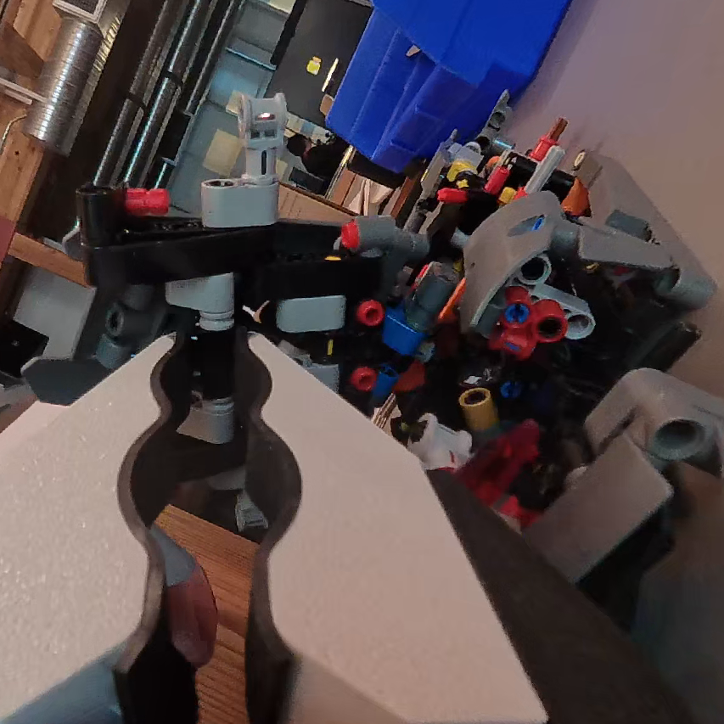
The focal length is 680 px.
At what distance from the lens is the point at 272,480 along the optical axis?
0.326ft

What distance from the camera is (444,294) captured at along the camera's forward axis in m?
0.161

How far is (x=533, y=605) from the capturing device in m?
0.080

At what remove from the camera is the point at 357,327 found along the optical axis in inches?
6.15

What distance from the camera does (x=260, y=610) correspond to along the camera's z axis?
72 mm

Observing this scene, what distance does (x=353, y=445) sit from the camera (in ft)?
0.330

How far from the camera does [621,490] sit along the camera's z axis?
4.43 inches

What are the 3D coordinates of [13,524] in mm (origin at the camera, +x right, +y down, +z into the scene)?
(-43, 20, 75)

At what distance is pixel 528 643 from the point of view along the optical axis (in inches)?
2.96

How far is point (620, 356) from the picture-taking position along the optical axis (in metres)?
0.165
